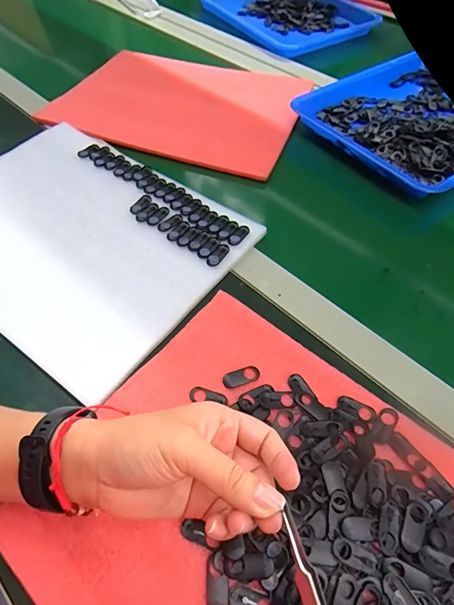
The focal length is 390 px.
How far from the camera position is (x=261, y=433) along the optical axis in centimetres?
24.6

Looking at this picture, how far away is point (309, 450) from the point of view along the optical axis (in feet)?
0.95

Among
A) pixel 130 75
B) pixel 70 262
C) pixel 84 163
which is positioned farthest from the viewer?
pixel 130 75

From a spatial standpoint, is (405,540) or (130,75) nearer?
(405,540)

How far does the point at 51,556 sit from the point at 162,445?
5.44 inches

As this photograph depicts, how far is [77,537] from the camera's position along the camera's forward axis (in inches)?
10.37

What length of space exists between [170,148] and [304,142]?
0.20 meters

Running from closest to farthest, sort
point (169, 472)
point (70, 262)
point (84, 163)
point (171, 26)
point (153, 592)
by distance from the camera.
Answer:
point (169, 472), point (153, 592), point (70, 262), point (84, 163), point (171, 26)

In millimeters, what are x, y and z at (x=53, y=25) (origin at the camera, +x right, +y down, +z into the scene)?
(-472, -750, 1046)

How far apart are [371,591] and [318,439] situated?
0.10 meters

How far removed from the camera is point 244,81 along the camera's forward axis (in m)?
0.65

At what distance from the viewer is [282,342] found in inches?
13.84

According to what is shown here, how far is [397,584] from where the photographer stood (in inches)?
9.54

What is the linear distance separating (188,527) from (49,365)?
0.18 metres

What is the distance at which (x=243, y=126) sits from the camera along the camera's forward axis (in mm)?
585

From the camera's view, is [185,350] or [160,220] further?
[160,220]

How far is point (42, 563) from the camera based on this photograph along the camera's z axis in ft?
0.83

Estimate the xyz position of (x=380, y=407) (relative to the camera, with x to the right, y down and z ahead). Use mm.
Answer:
(125, 86, 315)

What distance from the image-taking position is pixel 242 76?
651mm

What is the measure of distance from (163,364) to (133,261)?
0.12m

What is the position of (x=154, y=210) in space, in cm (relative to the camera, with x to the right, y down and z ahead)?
(-8.4, -10.5, 44.3)

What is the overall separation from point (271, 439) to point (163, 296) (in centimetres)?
18.5
